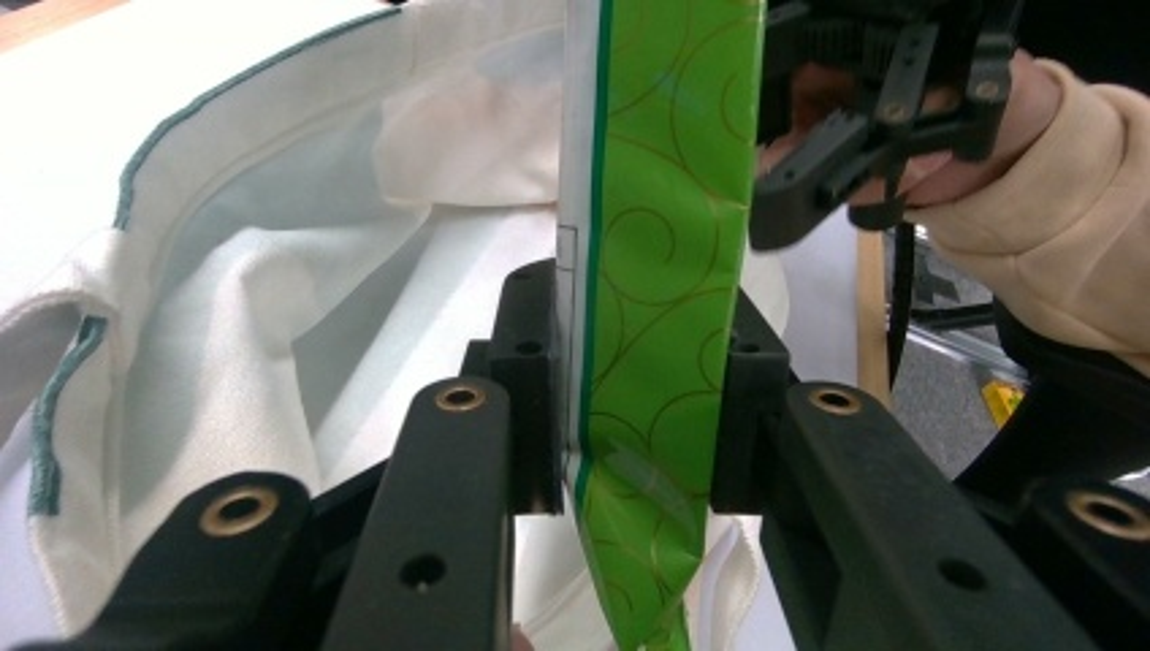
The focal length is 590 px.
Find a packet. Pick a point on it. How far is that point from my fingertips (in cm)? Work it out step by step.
Where the fingertips would meet: at (600, 300), depth: about 10.8 cm
Packet: at (663, 313), depth: about 7.7 cm
Forward = object depth - fingertip depth = 7.7 - 10.8 = -3.1 cm
Right of the fingertips: about 0.7 cm
Down from the fingertips: about 0.3 cm
Straight-line distance = sqrt(forward^2 + right^2 + down^2) = sqrt((-3.1)^2 + 0.7^2 + 0.3^2) = 3.2 cm
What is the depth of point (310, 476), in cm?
16.6
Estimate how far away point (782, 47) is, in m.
0.203
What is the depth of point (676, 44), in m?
0.069
